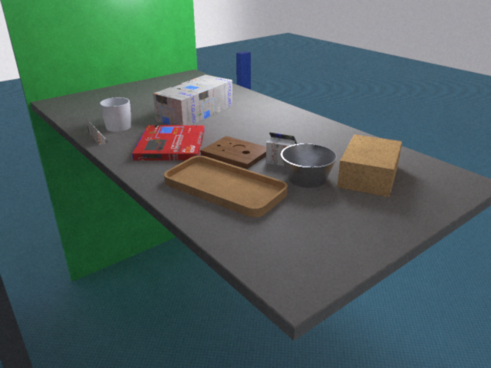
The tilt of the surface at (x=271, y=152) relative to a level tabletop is 90 deg.
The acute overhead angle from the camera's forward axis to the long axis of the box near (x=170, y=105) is 35 deg.
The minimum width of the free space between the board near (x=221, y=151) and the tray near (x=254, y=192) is 3.6 centimetres.
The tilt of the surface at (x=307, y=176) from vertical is 17 deg.
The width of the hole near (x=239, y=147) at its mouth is 3.5 centimetres.
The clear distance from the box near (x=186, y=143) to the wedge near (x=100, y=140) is 9.5 centimetres.
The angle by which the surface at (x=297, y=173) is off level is 73 deg.
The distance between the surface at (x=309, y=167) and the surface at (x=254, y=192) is 13.6 centimetres.
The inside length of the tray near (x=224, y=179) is 26.8 centimetres.
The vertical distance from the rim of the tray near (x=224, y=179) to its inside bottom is 1.6 centimetres.
